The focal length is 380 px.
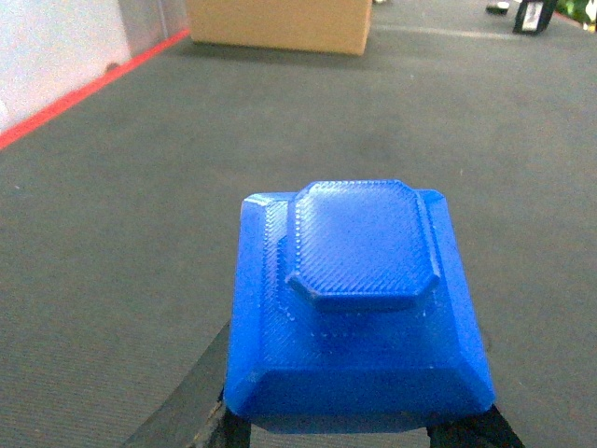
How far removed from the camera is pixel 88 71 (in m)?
0.772

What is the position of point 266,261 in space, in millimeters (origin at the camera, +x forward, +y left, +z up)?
(66, 7, -5)

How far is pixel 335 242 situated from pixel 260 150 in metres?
0.517

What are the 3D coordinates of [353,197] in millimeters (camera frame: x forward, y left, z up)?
(70, -9, 7)

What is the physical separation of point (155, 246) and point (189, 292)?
0.263 feet

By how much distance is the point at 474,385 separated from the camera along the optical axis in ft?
0.209

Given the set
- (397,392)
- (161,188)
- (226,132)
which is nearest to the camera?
(397,392)

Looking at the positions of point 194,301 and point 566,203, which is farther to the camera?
point 566,203

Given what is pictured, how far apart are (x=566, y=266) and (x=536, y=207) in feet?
0.355

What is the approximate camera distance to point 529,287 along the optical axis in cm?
36.2

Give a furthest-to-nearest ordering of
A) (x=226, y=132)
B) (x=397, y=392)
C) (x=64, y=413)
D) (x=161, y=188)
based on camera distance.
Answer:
1. (x=226, y=132)
2. (x=161, y=188)
3. (x=64, y=413)
4. (x=397, y=392)

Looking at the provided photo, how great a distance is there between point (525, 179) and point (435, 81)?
16.37 inches

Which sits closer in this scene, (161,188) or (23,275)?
(23,275)

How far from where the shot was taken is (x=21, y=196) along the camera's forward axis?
0.457 metres

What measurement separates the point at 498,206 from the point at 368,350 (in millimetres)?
468

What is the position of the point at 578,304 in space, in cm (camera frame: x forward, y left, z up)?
(34.7, -25.2, -6.6)

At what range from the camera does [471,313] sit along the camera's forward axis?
6.6 cm

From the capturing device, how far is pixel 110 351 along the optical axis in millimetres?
298

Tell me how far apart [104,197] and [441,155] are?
47.1 cm

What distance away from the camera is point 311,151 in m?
0.564

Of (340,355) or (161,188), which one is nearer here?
(340,355)

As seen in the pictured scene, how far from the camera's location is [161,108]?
2.217 ft

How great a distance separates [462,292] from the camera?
0.215 feet
